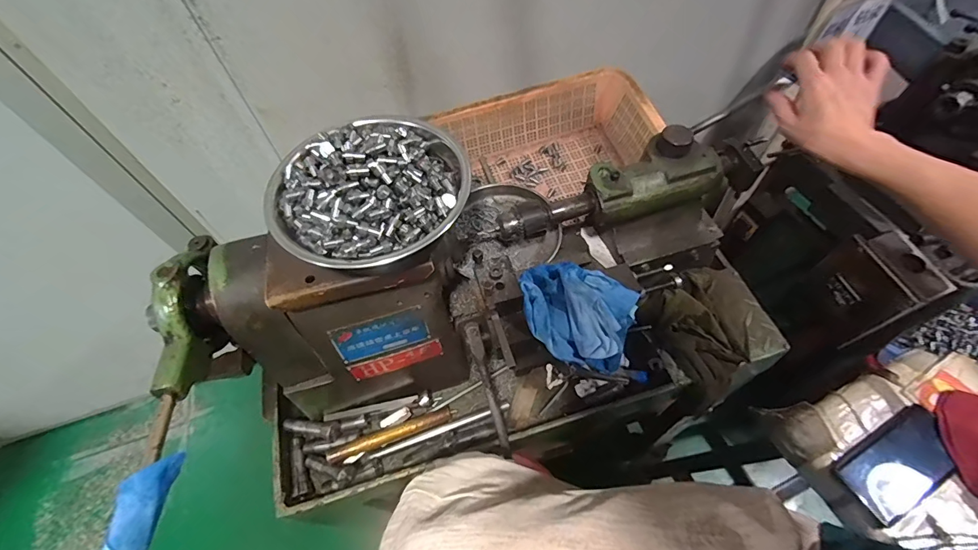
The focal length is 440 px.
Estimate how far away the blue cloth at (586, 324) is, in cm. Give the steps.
Opposite edges: (518, 282), (635, 317)
Actual size ~ 12.1 cm
Size in pixels = sqrt((635 - 518)**2 + (317 - 282)**2) = 122 px
Distance = focal length * actual size / size in pixels = 440 * 12.1 / 122 = 43.6 cm
